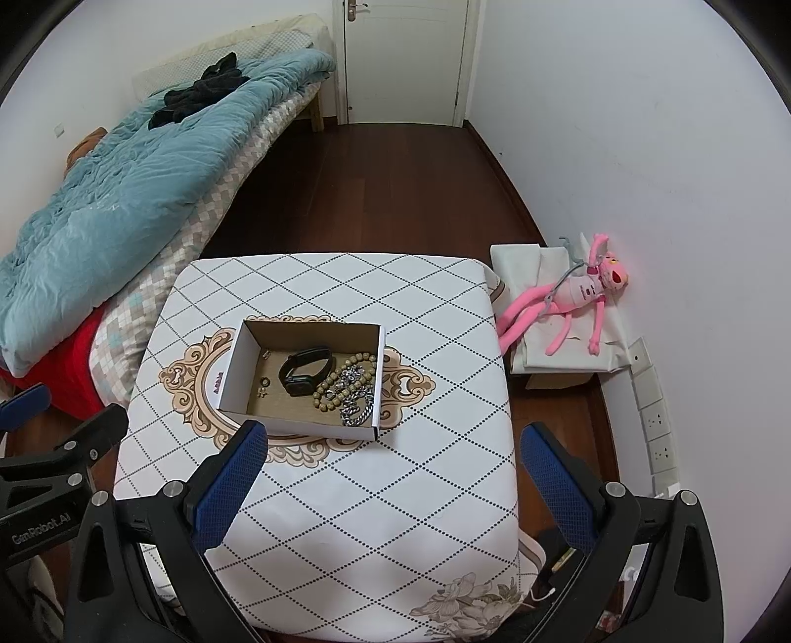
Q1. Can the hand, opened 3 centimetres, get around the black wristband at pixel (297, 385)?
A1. no

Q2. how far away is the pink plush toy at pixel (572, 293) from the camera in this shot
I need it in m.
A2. around 0.722 metres

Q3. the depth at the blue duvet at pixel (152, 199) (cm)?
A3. around 42.4 centimetres

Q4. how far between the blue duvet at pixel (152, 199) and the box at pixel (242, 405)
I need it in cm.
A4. around 47.3 centimetres

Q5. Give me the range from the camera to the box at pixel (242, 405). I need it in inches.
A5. around 13.6 inches

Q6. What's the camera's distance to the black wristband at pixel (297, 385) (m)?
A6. around 0.353 metres

